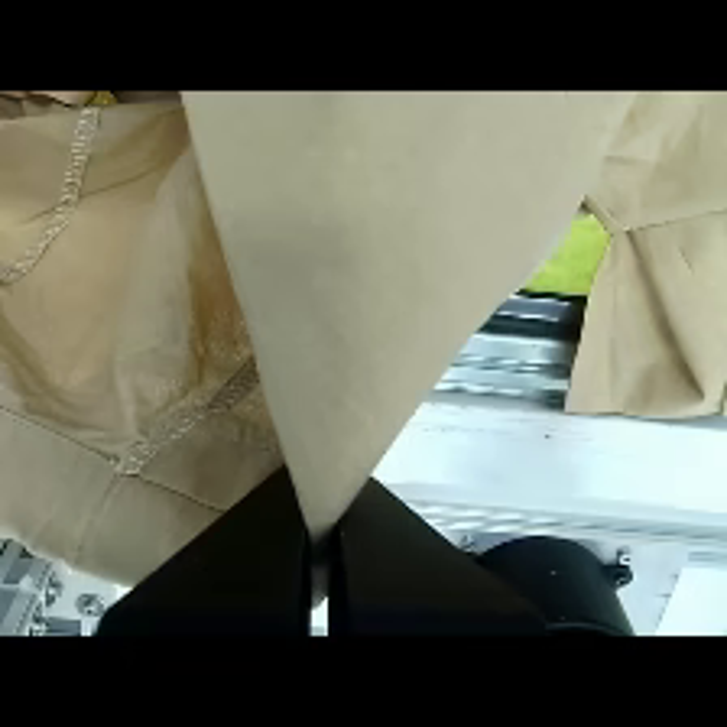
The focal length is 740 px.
If you stretched a string from the surface at 640,615 straight to the surface at 673,215, how long would it be? Use mm. Format: JSON
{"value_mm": 275}
Depth to the surface at 673,563, please. Use mm. Format: JSON
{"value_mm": 486}
Camera distance of the surface at 436,517? Use mm. Format: JSON
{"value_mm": 473}
Who's closer to the camera, the surface at 673,215 or the surface at 517,501? Format: JSON
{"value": "surface at 673,215"}
Which sits further from the lens, the surface at 640,615 or the surface at 699,251? Format: JSON
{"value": "surface at 640,615"}
From the surface at 517,501, how far is the surface at 673,563? Use mm. Format: JSON
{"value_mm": 116}
Give me the range from the camera to the surface at 530,494. Use mm. Format: JSON
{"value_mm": 466}
